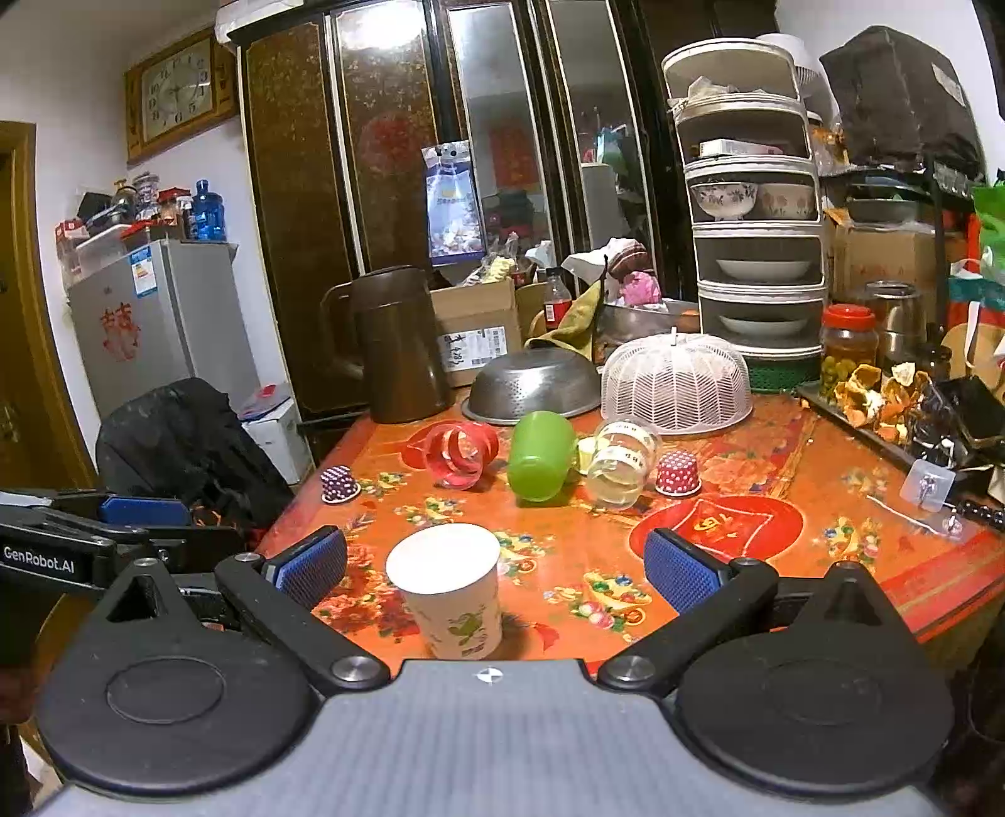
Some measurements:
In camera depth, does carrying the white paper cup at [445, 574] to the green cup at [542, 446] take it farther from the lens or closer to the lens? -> farther
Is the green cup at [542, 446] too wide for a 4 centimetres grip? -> yes
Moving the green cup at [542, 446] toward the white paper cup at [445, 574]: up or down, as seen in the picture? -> down
